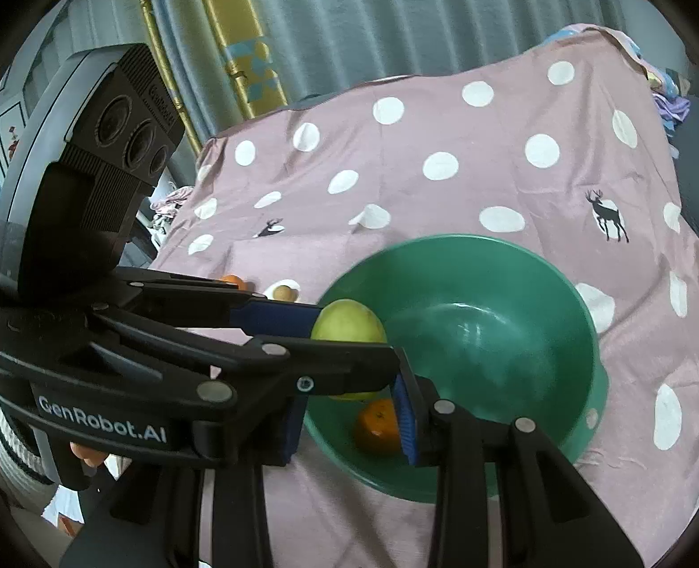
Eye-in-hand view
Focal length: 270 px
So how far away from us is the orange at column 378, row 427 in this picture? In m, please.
~0.167 metres.
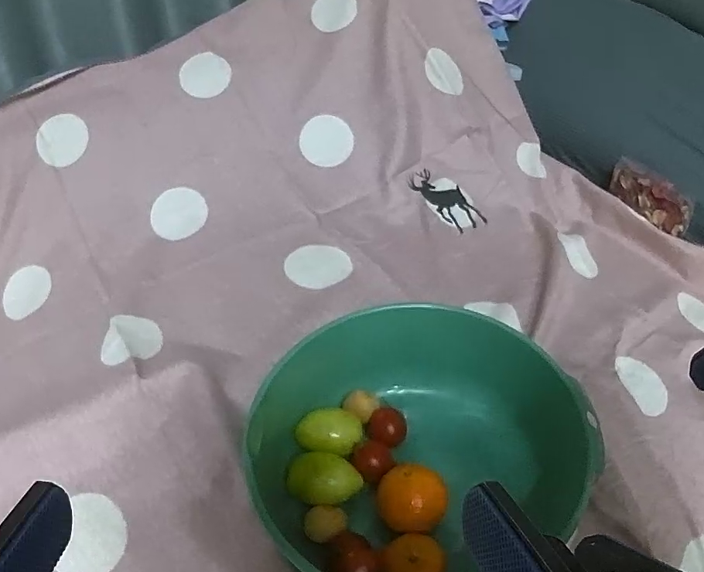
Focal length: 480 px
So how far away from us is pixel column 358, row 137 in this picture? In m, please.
~0.582 metres.
